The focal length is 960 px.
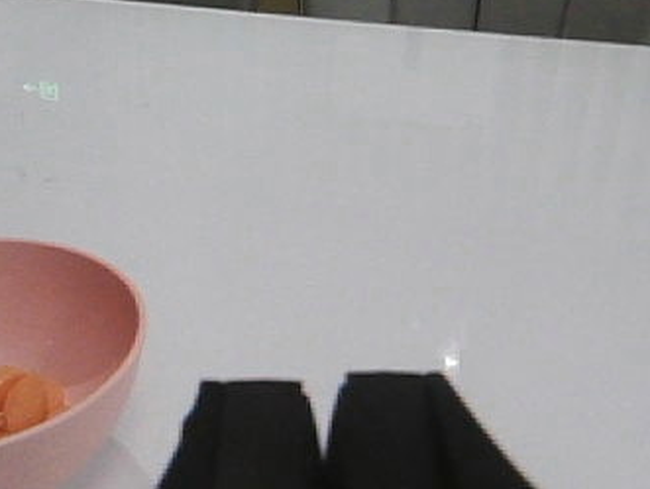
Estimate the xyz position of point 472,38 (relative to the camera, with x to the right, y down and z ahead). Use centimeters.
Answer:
(13.3, -18.6, 86.6)

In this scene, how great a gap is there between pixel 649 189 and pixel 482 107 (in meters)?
0.155

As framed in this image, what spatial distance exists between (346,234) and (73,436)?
253 millimetres

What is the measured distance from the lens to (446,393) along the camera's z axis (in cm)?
11.8

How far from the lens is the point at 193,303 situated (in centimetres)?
47.0

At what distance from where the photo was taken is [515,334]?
46.3cm

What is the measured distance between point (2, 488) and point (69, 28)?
60.2 centimetres

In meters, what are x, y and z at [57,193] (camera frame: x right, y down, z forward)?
(-0.156, -0.030, 0.562)

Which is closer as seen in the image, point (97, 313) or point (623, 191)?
point (97, 313)

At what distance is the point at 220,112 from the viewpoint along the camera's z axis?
684 mm

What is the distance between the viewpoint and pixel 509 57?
0.821 m

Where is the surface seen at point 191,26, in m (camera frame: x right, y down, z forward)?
(-0.120, -0.195, 0.854)

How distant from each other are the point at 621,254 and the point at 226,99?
311mm

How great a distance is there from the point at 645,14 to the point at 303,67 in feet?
1.906

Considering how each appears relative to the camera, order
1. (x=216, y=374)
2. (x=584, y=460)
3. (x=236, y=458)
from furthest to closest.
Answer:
(x=216, y=374) > (x=584, y=460) > (x=236, y=458)

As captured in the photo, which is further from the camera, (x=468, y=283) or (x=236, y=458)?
(x=468, y=283)

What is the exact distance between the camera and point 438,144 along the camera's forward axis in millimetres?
656

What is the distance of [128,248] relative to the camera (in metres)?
0.511

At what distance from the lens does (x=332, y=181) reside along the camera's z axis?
0.595 metres

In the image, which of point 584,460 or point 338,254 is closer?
point 584,460

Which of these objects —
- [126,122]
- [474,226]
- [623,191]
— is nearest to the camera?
[474,226]

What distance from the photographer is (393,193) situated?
1.924 ft

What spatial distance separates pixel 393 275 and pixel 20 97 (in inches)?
13.38
